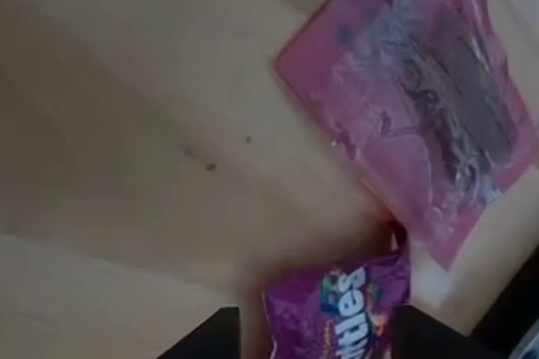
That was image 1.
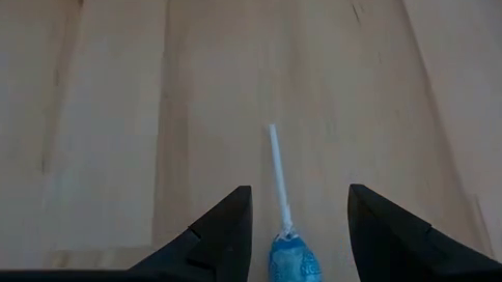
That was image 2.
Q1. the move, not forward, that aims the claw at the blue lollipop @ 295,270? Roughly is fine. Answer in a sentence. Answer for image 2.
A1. Move the gripper 0.00 metres right and 0.03 metres down.

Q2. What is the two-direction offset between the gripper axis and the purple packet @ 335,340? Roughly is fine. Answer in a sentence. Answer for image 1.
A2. 0.01 metres right and 0.04 metres down should do it.

